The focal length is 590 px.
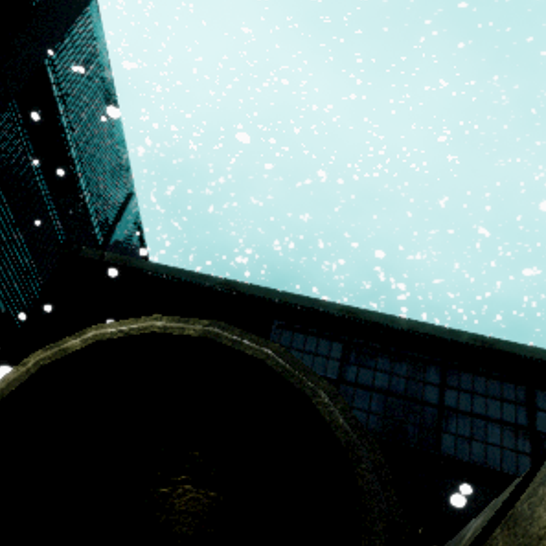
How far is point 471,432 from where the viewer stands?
8.84 meters

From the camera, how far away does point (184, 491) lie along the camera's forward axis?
478cm

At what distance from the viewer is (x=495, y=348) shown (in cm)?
937

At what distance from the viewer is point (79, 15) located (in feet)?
45.1

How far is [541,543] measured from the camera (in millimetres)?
1757

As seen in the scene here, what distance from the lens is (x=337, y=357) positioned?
30.9 feet

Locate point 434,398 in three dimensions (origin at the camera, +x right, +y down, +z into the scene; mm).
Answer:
(2253, 1790, 9118)

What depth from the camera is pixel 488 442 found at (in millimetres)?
8769

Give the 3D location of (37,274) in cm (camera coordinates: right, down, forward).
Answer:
(-629, 3, 1483)

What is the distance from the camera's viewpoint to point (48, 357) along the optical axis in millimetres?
2695

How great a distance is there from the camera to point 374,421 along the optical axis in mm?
8831

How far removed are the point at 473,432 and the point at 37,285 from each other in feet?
36.3

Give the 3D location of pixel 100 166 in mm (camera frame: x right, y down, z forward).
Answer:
(-5330, -3279, 17219)
